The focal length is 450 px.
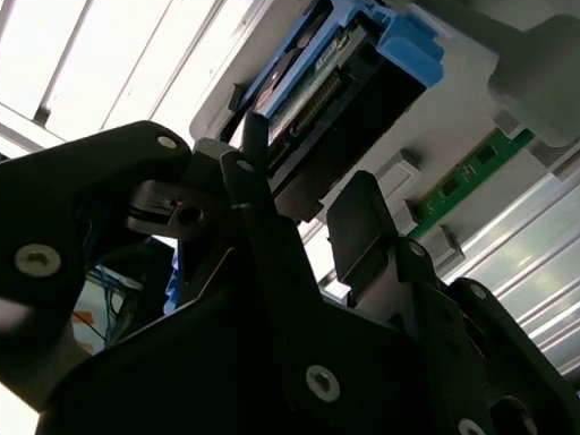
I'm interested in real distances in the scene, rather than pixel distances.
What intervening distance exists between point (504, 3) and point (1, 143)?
1.069ft

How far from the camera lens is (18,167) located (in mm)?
80

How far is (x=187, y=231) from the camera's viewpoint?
0.380ft

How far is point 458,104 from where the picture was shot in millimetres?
271

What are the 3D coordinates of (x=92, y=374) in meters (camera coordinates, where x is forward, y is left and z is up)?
(0.062, 0.028, -0.022)

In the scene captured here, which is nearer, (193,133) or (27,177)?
(27,177)

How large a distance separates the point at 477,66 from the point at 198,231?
21.4 centimetres

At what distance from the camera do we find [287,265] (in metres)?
0.086

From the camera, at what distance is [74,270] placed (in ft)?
0.220

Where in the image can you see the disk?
(347, 76)

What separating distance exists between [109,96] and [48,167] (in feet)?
0.720

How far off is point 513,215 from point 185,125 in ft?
0.787

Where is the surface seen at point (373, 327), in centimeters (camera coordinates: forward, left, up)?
(8.9, -1.6, -2.2)

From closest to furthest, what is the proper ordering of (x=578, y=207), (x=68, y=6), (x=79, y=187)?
(x=79, y=187) < (x=68, y=6) < (x=578, y=207)

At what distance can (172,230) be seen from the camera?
11.5cm

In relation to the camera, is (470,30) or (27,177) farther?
(470,30)

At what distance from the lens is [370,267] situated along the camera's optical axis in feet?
0.416

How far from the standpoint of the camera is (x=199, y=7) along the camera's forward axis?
24.9 centimetres
